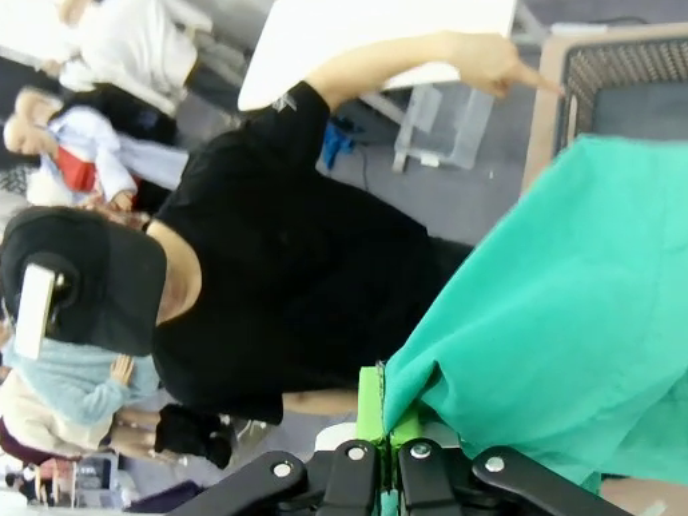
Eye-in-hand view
Estimate the extra distance from the camera to the spot at (0,149) compared with the spot at (70,8).
(A) 6.85 metres (B) 3.15 metres
B
Estimate the extra distance from the camera to the spot at (82,23) compared with the spot at (369,28).
(A) 4.43 metres (B) 2.17 metres (C) 1.06 metres (D) 0.52 metres
C
Estimate the extra distance from the camera to the spot at (115,120) compared with the spot at (274,60).
(A) 0.23 metres (B) 1.06 metres (C) 0.49 metres
C
From where this photo was taken, how far away is the spot at (75,6)?
(A) 2.29 metres (B) 4.35 metres
A
Using depth, how far is the spot at (369,28) from the spot at (75,6)?
(A) 7.73 metres (B) 4.08 metres (C) 2.15 metres
C
